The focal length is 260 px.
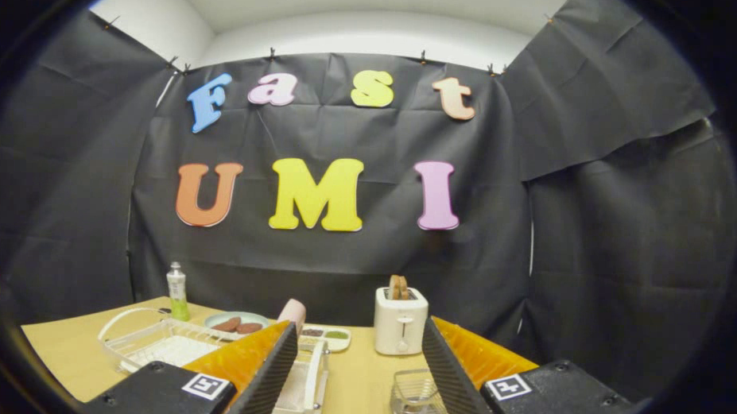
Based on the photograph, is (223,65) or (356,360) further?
(223,65)

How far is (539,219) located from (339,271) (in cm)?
81.5

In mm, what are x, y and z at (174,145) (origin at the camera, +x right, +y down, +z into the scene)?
(-883, -348, 887)

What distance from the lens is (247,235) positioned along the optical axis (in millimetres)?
875

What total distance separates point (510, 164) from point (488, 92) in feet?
1.475

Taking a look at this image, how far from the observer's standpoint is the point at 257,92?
3.237ft

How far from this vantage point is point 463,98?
1.062 m

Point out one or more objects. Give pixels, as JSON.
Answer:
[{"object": "basket", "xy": [417, 401]}, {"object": "rack", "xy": [303, 391]}]

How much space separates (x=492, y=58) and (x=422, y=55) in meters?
0.442

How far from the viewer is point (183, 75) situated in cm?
91.8

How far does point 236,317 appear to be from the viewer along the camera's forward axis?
0.653 metres

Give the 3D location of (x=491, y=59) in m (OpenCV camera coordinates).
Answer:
(0.716, -1.007, 1.111)

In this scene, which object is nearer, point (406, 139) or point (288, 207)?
point (288, 207)

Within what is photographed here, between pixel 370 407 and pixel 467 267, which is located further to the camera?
pixel 467 267

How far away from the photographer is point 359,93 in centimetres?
104.0

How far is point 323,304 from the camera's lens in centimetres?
83.9

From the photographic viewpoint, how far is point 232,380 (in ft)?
0.217

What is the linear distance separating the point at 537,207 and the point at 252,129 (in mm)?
1234
